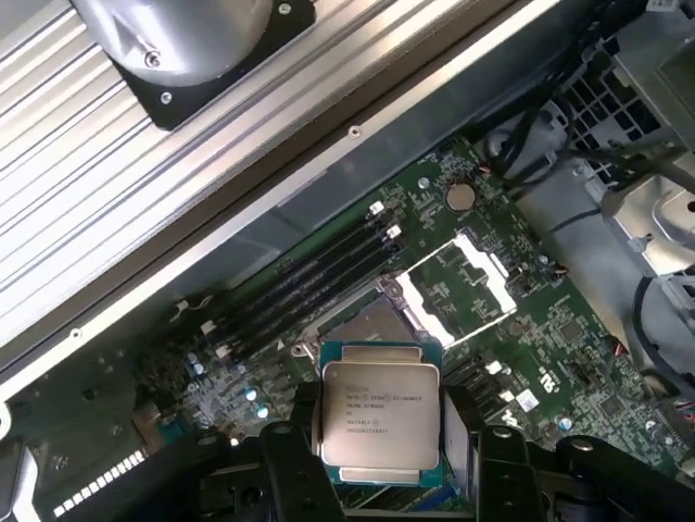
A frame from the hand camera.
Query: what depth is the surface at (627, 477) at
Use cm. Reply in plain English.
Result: Seen from the camera, the surface at (627, 477) lies at a depth of 9.3 cm.
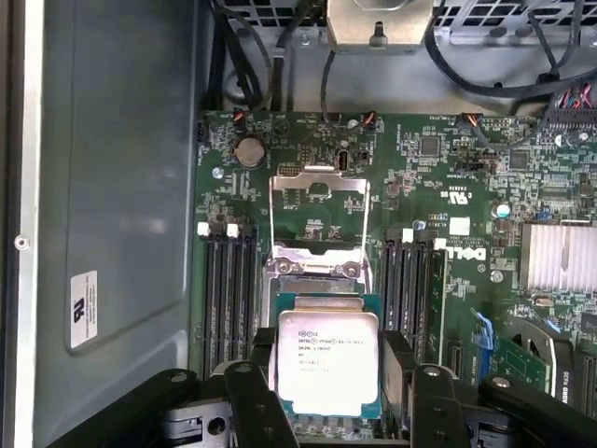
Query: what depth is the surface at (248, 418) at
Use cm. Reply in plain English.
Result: Seen from the camera, the surface at (248, 418) lies at a depth of 8.2 cm.
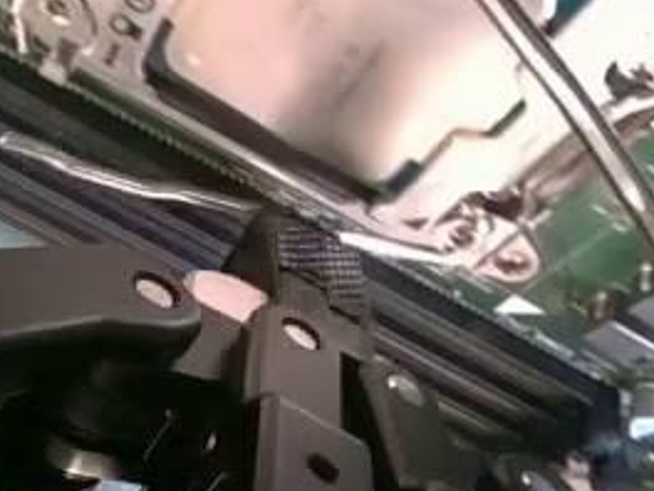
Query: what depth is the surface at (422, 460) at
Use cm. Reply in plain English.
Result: Seen from the camera, the surface at (422, 460) lies at a depth of 11.0 cm.
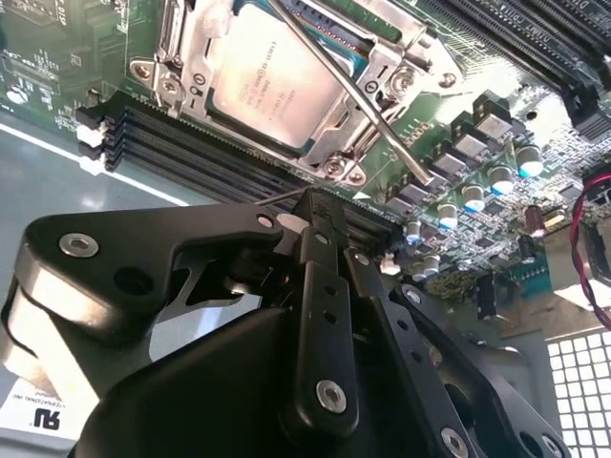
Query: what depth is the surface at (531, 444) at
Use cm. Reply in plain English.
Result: Seen from the camera, the surface at (531, 444) lies at a depth of 8.1 cm.
